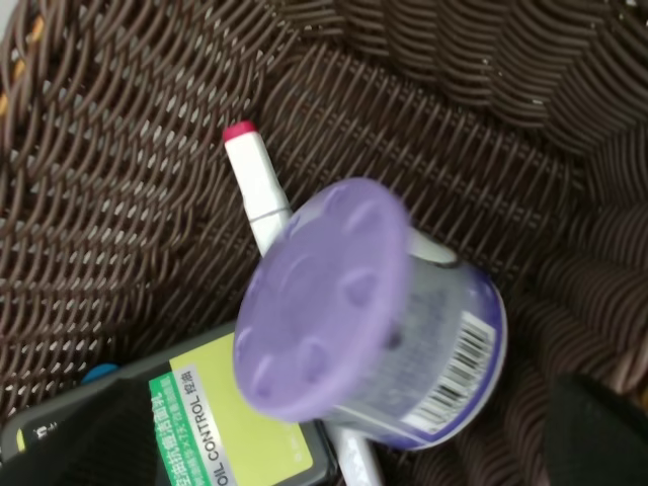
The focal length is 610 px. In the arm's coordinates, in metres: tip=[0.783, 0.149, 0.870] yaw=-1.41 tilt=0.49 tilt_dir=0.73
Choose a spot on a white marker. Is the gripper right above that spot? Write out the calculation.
White marker: pixel (258, 197)
Going straight down, the gripper lands at: (362, 380)
Gap right in the picture ≈ -0.052 m
Gap up in the picture ≈ 0.048 m
Picture right, in the arm's axes = (cos(yaw), sin(yaw)) = (cos(-1.41), sin(-1.41)) = (0.160, -0.987)
Picture up, in the arm's axes = (-sin(yaw), cos(yaw)) = (0.987, 0.160)
Move = gap right × picture right + gap up × picture up = -0.052 × (0.160, -0.987) + 0.048 × (0.987, 0.160) = (0.039, 0.059) m
Target = tip + move = (0.783, 0.149) + (0.039, 0.059) = (0.822, 0.208) m
Length of the move = √(0.039² + 0.059²) = 0.071 m
Lined up (within 0.02 m)? 0.071 ≥ 0.02, so no
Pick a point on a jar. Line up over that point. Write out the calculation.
Jar: pixel (425, 354)
Going straight down, the gripper lands at: (362, 380)
Gap right in the picture ≈ 0.014 m
Gap up in the picture ≈ 0.006 m
Picture right, in the arm's axes = (cos(yaw), sin(yaw)) = (cos(-1.41), sin(-1.41)) = (0.160, -0.987)
Picture up, in the arm's axes = (-sin(yaw), cos(yaw)) = (0.987, 0.160)
Move = gap right × picture right + gap up × picture up = 0.014 × (0.160, -0.987) + 0.006 × (0.987, 0.160) = (0.008, -0.013) m
Target = tip + move = (0.783, 0.149) + (0.008, -0.013) = (0.791, 0.136) m
Length of the move = √(0.008² + (-0.013)²) = 0.015 m
Already lined up (within 0.02 m)? 0.015 < 0.02, so yes
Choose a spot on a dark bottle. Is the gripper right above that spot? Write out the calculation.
Dark bottle: pixel (218, 426)
Going straight down, the gripper lands at: (362, 380)
Gap right in the picture ≈ -0.053 m
Gap up in the picture ≈ -0.024 m
Picture right, in the arm's axes = (cos(yaw), sin(yaw)) = (cos(-1.41), sin(-1.41)) = (0.160, -0.987)
Picture up, in the arm's axes = (-sin(yaw), cos(yaw)) = (0.987, 0.160)
Move = gap right × picture right + gap up × picture up = -0.053 × (0.160, -0.987) + (-0.024) × (0.987, 0.160) = (-0.032, 0.048) m
Target = tip + move = (0.783, 0.149) + (-0.032, 0.048) = (0.751, 0.197) m
Length of the move = √((-0.032)² + 0.048²) = 0.058 m
Lined up (within 0.02 m)? 0.058 ≥ 0.02, so no
